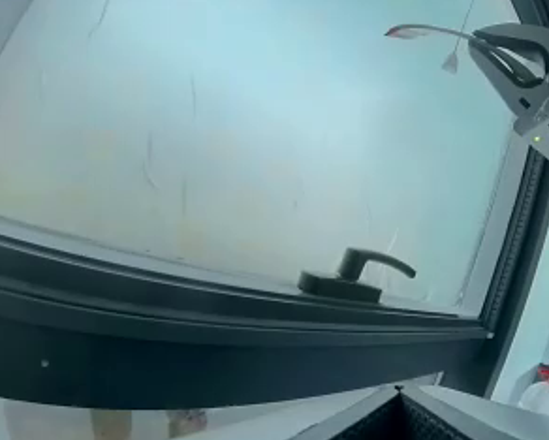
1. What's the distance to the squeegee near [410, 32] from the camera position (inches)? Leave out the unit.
13.0
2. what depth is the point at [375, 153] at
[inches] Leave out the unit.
13.4
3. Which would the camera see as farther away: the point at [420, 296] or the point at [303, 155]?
point at [420, 296]
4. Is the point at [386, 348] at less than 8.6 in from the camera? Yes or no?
no
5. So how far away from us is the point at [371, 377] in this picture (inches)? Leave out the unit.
12.5
